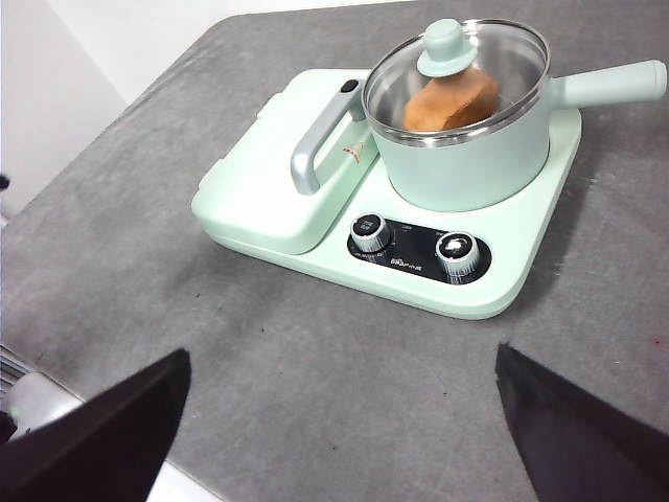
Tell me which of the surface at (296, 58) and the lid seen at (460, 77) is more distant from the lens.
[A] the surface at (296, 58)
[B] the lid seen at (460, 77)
[A]
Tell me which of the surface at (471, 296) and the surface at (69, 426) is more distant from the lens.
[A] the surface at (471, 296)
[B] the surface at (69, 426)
[A]
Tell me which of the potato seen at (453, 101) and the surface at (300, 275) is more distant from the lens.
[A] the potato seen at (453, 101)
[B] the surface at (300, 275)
[B]
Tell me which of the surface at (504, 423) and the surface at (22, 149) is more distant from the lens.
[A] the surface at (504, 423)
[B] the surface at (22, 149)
[B]
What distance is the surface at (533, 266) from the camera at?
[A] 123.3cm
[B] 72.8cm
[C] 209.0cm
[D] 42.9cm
[D]
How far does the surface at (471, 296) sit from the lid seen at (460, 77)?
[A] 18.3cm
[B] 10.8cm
[A]
